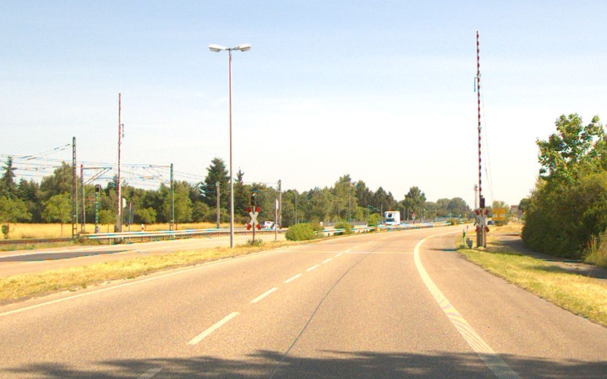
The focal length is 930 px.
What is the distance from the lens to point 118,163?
64925 mm

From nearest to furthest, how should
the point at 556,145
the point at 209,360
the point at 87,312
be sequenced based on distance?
the point at 209,360 → the point at 87,312 → the point at 556,145

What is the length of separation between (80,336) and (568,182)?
39439mm

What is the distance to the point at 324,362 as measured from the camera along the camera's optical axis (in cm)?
997

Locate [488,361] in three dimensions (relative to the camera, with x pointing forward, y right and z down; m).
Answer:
(10.10, 2.04, 1.81)

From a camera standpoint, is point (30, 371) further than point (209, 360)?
No

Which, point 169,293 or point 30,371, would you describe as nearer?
point 30,371

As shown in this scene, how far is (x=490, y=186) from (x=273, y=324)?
134 feet

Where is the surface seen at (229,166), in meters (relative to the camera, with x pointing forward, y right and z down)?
(48.23, -3.77, -1.11)

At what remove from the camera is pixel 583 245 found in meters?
46.7

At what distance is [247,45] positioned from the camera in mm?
48511

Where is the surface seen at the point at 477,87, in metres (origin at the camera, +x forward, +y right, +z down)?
(53.10, 10.04, -5.59)

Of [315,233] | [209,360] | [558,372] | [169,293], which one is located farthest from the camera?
[315,233]

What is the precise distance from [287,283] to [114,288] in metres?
4.29

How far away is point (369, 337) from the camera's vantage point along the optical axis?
40.1ft

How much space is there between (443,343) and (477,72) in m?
43.1

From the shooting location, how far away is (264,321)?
14.1 m

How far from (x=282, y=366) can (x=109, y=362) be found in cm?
186

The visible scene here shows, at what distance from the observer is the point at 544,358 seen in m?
10.3

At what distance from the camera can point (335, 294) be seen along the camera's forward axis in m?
19.2

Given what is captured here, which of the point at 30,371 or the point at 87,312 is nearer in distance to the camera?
the point at 30,371

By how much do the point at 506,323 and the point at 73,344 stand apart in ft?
20.8

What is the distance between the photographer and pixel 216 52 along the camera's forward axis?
48606mm
